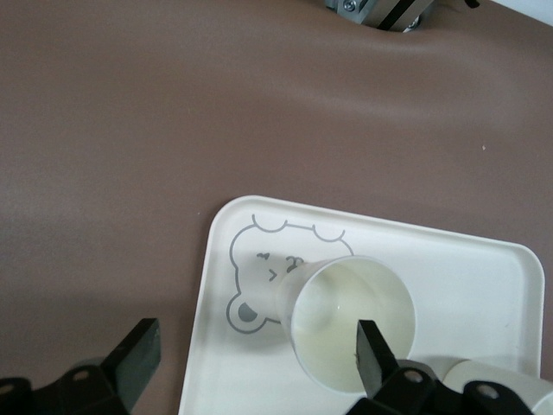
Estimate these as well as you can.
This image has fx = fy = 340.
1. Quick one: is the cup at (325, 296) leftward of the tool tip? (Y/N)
N
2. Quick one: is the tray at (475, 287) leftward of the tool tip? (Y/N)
N
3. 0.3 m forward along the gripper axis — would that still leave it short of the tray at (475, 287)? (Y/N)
N
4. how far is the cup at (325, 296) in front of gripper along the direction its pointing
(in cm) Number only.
10.3
